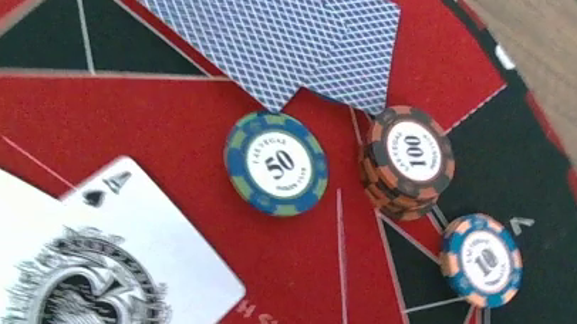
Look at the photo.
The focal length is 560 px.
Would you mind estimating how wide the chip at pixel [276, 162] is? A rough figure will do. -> ~4 cm.
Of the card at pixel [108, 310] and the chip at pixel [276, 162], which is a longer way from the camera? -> The chip.
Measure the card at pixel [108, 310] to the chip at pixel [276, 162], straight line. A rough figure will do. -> ~8 cm.
